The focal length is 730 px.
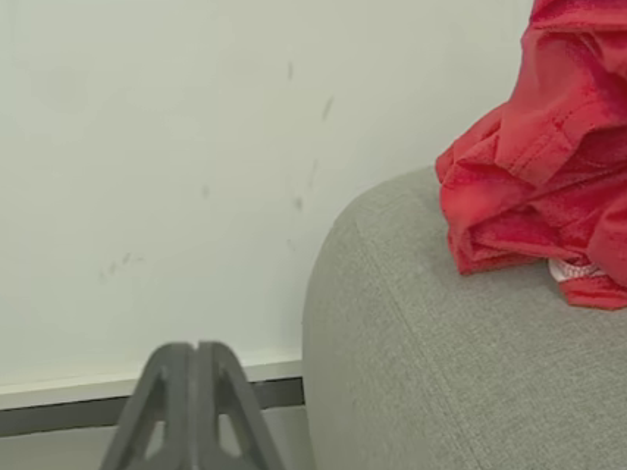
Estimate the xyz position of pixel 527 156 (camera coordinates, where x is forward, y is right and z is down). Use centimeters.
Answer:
(35.2, 9.8, -3.5)

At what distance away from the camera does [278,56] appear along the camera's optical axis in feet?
2.168

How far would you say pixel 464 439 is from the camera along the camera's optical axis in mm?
329

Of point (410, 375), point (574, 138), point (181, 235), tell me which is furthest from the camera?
point (181, 235)

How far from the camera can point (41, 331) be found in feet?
2.403

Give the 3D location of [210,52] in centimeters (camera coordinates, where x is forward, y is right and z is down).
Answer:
(65.1, -9.2, -15.9)

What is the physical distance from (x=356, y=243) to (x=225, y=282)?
0.261 meters

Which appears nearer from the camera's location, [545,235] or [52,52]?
[545,235]

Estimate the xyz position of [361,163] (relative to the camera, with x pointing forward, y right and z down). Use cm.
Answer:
(71.0, 4.4, -6.6)

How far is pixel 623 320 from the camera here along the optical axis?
35.1 centimetres

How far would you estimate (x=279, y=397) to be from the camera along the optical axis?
77.3cm

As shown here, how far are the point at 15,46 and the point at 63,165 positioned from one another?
0.111 metres

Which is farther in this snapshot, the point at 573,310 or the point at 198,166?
the point at 198,166

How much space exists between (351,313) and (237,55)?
0.292m

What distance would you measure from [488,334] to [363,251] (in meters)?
0.143

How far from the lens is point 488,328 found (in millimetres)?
373

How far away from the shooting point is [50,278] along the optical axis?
71.0 cm

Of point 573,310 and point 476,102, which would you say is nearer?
point 573,310

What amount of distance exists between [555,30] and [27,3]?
44.8 centimetres

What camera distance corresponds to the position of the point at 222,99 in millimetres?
669

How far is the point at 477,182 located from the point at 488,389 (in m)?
0.112

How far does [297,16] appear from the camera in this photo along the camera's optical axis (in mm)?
651

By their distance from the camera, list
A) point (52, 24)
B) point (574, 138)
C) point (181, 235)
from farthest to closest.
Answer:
point (181, 235)
point (52, 24)
point (574, 138)
